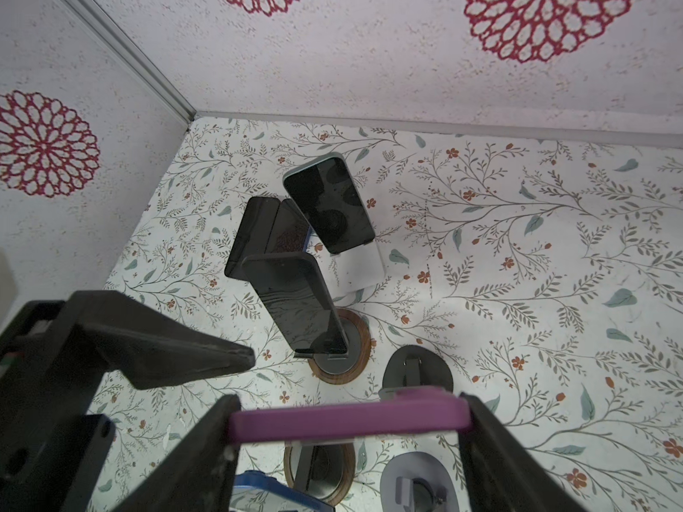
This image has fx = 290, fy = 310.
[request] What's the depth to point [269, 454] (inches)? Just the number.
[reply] 15
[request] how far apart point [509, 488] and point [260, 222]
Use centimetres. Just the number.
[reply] 49
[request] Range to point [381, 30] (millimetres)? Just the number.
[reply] 392
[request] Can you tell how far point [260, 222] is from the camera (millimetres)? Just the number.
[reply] 512
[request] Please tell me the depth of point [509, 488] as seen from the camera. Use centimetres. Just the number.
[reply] 7
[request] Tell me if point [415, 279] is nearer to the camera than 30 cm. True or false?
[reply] false
